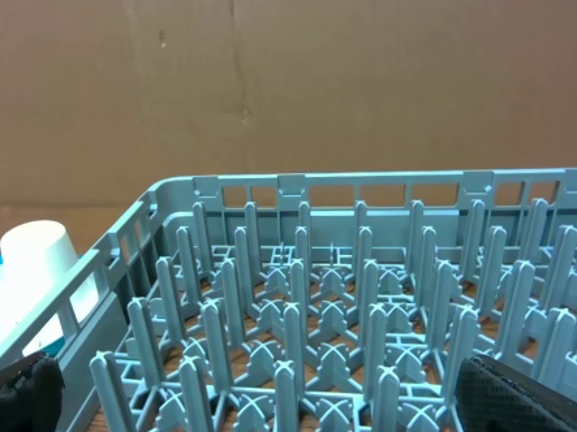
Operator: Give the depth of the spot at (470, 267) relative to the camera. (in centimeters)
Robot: Approximately 43.0 centimeters.
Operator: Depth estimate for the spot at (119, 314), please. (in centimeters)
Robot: It's 34.8 centimeters away.
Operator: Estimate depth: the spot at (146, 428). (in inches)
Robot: Its depth is about 10.8 inches.
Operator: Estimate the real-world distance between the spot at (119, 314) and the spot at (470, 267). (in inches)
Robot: I'd say 13.2 inches.
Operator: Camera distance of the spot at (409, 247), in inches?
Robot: Roughly 17.4 inches from the viewpoint.
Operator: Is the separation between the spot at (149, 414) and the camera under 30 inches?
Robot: yes
